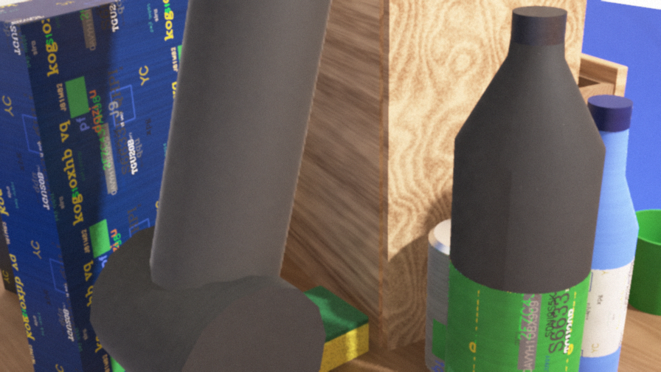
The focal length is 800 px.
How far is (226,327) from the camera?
0.406 meters

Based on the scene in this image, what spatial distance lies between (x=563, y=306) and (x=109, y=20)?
0.345 metres

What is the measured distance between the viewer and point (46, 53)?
49.7 cm

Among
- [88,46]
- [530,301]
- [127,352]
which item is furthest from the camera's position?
[88,46]

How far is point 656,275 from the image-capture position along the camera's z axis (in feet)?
2.282

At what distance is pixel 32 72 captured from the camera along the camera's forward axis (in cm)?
49.1

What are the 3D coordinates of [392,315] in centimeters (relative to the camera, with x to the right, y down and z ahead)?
(5.2, 10.8, 66.5)

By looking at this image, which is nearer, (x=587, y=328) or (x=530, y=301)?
(x=530, y=301)

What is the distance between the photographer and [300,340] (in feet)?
1.457

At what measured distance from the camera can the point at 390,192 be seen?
2.026 feet

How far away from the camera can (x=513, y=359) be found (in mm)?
486

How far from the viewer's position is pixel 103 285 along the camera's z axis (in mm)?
463

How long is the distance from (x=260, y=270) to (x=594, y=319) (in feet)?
0.930

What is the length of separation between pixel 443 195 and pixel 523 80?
215 mm

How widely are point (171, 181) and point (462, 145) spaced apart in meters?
0.168

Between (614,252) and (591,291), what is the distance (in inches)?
1.37

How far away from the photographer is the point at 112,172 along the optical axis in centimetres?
56.4

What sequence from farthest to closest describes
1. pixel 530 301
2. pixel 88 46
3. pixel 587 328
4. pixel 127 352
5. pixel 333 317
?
pixel 333 317, pixel 587 328, pixel 88 46, pixel 530 301, pixel 127 352

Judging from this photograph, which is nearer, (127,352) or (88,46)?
(127,352)

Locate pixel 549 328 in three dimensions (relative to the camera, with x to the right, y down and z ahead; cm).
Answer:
(13.1, 8.6, 47.7)

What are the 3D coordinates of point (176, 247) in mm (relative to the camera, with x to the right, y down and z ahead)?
(-81, 33, 421)

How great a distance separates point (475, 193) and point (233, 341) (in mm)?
161
